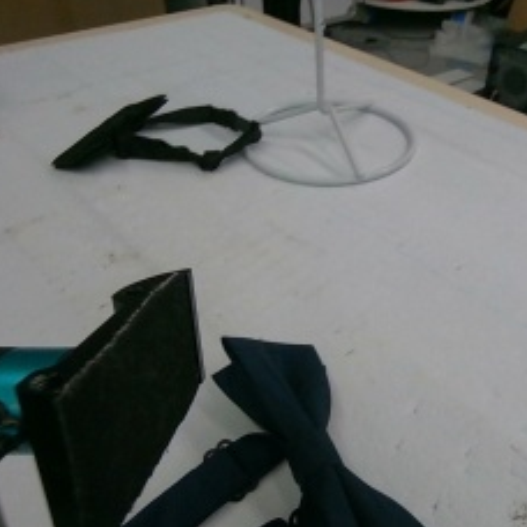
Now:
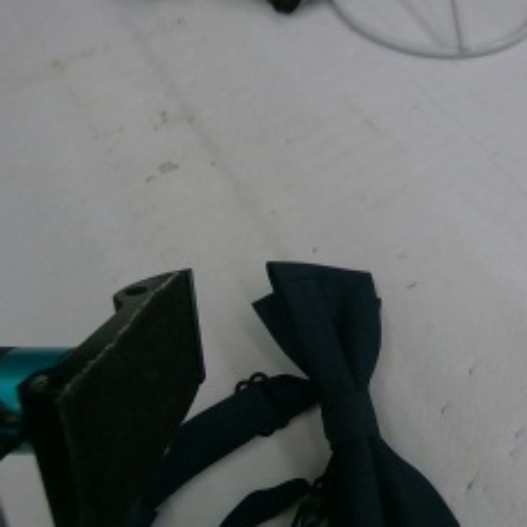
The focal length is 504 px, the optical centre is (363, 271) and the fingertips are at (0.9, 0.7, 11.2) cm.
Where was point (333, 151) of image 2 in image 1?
[265, 262]
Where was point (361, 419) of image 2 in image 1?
[324, 451]
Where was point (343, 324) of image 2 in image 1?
[295, 383]
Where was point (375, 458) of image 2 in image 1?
[344, 485]
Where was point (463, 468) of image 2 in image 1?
[426, 492]
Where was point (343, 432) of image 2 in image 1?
[310, 466]
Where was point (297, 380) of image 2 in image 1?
[261, 437]
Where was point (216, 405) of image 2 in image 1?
[185, 477]
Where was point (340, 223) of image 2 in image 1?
[280, 314]
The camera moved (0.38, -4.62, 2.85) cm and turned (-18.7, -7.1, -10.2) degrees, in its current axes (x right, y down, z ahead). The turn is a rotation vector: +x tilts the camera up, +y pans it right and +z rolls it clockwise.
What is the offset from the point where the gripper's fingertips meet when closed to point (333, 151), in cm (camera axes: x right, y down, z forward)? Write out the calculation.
In image 1: (265, 262)
Lens distortion: small
Without the rotation = (265, 262) rotated by (18.7, 7.1, 10.2) degrees = (343, 80)
Shift in y = 80 - 151 = -71 px
Pixels from centre = 80 - 271 = -191 px
Depth = (focal length * move down - pixels from centre * move ahead) / shift = (504 * (-4.62) - (-191) * 2.85) / (-71) = (-2328.48 - (-544.35)) / (-71) = -1784.13 / (-71) = 25.1 cm
Right of the camera = (x - centre x) * depth / focal length = (333 - 363) * 25.1 / 504 = -1.5 cm
Down from the camera = (y - centre y) * depth / focal length = (151 - 271) * 25.1 / 504 = -6.0 cm
Offset = (right, down, depth) - fingertips = (-1.5, -6.0, 25.1) - (0.9, 0.7, 11.2) = (-2.4, -6.7, 13.9) cm
If I closed now, would that point be between the fingertips? no
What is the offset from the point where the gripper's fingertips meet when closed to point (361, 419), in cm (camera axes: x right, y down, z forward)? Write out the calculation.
In image 1: (324, 451)
Lens distortion: small
Without the rotation = (324, 451) rotated by (18.7, 7.1, 10.2) degrees = (372, 276)
Shift in y = 276 - 419 = -143 px
Pixels from centre = 276 - 271 = 5 px
Depth = (focal length * move down - pixels from centre * move ahead) / shift = (504 * (-4.62) - 5 * 2.85) / (-143) = (-2328.48 - 14.25) / (-143) = -2342.73 / (-143) = 16.4 cm
Right of the camera = (x - centre x) * depth / focal length = (361 - 363) * 16.4 / 504 = -0.1 cm
Down from the camera = (y - centre y) * depth / focal length = (419 - 271) * 16.4 / 504 = 4.8 cm
Offset = (right, down, depth) - fingertips = (-0.1, 4.8, 16.4) - (0.9, 0.7, 11.2) = (-1.0, 4.1, 5.2) cm
If I closed now, would that point be between the fingertips? no
